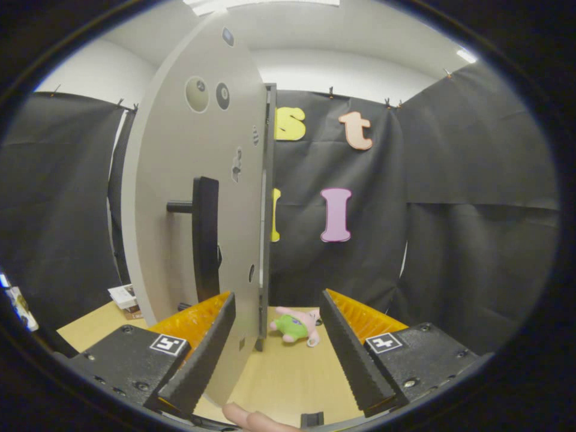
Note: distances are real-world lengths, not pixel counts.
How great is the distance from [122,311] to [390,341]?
3.317ft

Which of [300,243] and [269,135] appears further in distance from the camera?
[300,243]

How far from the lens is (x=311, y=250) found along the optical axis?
98.9 centimetres

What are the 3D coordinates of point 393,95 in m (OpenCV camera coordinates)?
(0.770, -0.983, 0.984)

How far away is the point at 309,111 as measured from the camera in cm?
98.3

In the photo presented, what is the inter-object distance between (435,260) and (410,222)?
301 millimetres

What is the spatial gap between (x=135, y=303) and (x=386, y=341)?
0.885 metres

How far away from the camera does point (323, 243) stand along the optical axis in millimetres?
991

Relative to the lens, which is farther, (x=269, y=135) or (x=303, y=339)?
(x=303, y=339)

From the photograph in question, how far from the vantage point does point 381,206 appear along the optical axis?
998 millimetres

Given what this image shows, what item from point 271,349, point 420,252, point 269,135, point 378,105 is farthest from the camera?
point 378,105

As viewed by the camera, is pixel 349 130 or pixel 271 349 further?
pixel 349 130

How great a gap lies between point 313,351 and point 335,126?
3.994 ft

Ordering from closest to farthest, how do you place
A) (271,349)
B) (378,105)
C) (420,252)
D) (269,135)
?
(269,135)
(271,349)
(420,252)
(378,105)

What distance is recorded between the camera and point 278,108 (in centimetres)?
97.2

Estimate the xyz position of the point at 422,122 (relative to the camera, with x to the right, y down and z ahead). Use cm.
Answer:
(75.3, -59.4, 77.3)

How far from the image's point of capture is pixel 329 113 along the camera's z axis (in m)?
0.986

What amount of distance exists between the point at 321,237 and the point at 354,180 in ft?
1.256

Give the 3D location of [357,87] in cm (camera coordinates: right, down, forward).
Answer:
(49.4, -99.4, 99.3)

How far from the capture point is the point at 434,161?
74.9 cm

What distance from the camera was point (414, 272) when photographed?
869mm

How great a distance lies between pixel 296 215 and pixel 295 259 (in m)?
0.257

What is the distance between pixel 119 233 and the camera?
871 mm
